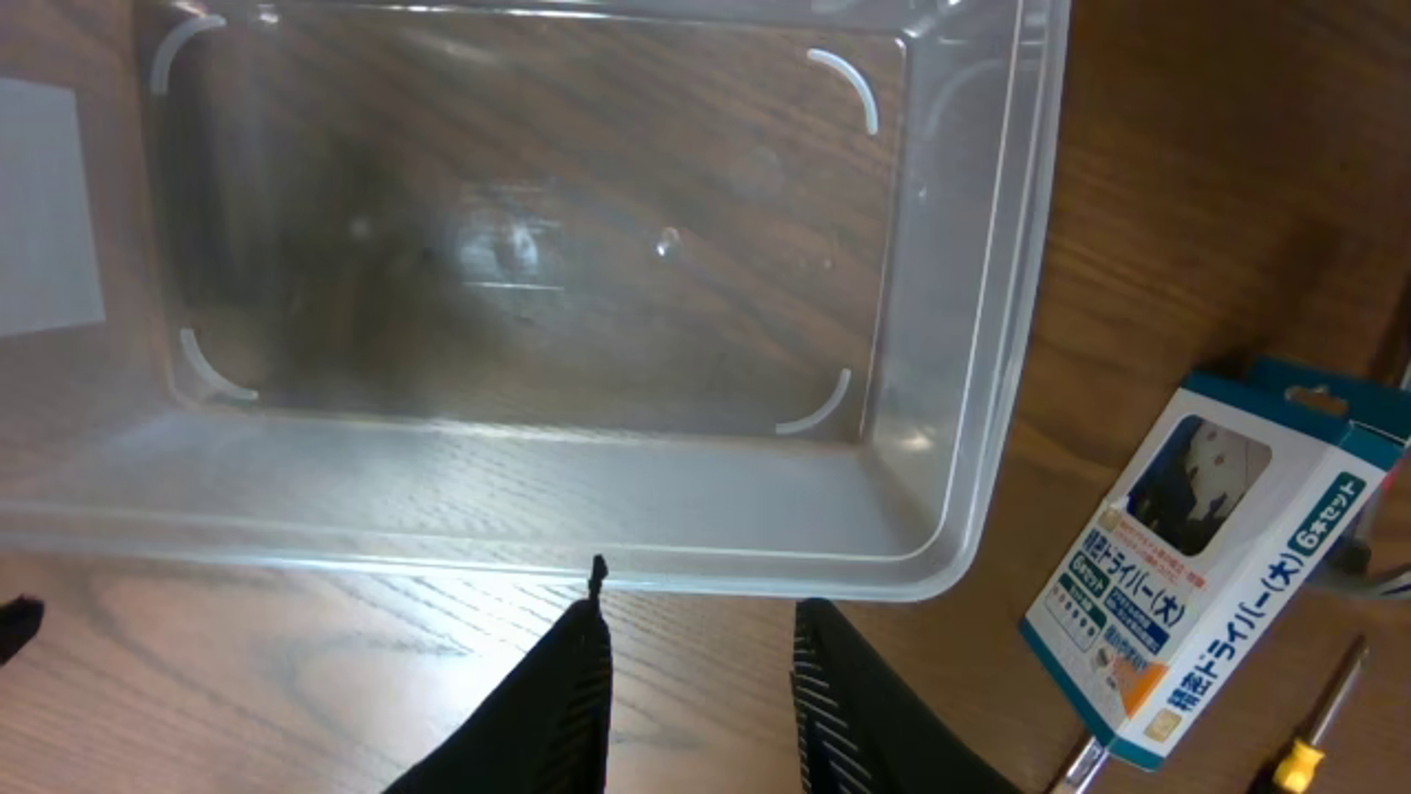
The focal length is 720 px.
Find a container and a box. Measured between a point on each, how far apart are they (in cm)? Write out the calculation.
Container: pixel (512, 287), depth ≈ 28.4 cm
Box: pixel (1271, 451), depth ≈ 23.4 cm
Offset across the image ≈ 27.0 cm
Depth offset = 28.4 - 23.4 = 5.0 cm
Total distance = √(offset across the image² + depth offset²) = √(27.0² + 5.0²) = 27.5 cm
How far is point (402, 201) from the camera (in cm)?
27.7
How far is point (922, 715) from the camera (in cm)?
6.2
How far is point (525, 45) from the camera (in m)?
0.263
